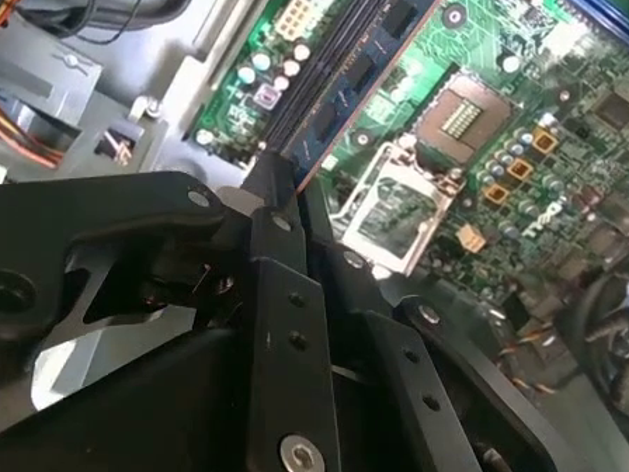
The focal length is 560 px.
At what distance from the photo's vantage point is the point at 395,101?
292 millimetres

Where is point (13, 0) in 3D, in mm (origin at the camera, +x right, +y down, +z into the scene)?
(-119, -93, 204)

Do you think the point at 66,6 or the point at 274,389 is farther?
the point at 66,6

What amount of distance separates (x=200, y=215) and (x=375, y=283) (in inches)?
1.62

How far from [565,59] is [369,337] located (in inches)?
9.77

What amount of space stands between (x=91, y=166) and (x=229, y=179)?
3.92 inches

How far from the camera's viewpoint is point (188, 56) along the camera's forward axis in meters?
0.27

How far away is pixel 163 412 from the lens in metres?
0.07

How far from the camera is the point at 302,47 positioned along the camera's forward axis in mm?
260

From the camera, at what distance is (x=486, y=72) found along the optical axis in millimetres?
287

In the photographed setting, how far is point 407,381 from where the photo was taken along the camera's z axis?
86mm

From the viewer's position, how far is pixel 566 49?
28.4cm

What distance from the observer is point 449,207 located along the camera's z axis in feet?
1.08

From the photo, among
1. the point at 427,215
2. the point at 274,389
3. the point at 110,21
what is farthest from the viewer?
the point at 427,215

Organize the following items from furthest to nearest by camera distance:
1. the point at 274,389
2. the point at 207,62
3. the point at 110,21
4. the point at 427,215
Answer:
1. the point at 427,215
2. the point at 207,62
3. the point at 110,21
4. the point at 274,389

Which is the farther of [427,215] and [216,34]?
[427,215]

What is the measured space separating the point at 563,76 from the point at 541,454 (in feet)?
0.81

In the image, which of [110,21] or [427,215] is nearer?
[110,21]

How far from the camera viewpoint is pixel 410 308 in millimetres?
118

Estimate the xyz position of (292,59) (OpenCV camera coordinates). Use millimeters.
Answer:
(-11, -87, 269)

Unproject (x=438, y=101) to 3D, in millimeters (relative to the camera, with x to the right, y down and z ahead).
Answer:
(64, -70, 290)

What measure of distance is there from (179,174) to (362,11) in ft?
0.59

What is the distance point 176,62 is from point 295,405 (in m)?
0.25
